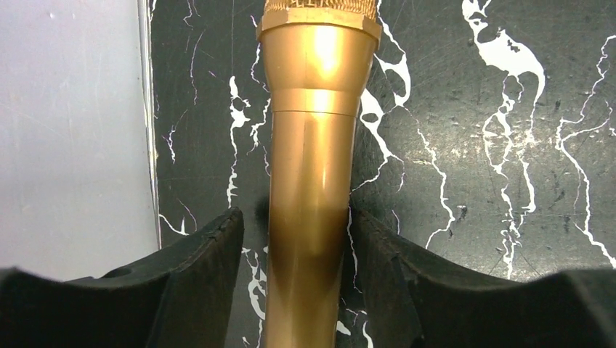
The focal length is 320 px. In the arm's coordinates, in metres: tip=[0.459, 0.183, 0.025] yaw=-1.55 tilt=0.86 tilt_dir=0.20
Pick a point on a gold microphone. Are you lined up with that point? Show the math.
Gold microphone: pixel (317, 34)
Spot straight below the gripper: (297, 214)
Error right in the image ≈ 0.015 m
Error up in the image ≈ 0.069 m
Image right, in the arm's axes = (cos(yaw), sin(yaw)) = (cos(-1.55), sin(-1.55)) = (0.021, -1.000)
Image up, in the arm's axes = (-sin(yaw), cos(yaw)) = (1.000, 0.021)
Move = error right × image right + error up × image up = 0.015 × (0.021, -1.000) + 0.069 × (1.000, 0.021) = (0.069, -0.014) m
New position = tip + move = (0.459, 0.183) + (0.069, -0.014) = (0.528, 0.169) m
Length of the move = √(0.069² + (-0.014)²) = 0.070 m
Lined up (within 0.02 m)? 0.070 ≥ 0.02, so no
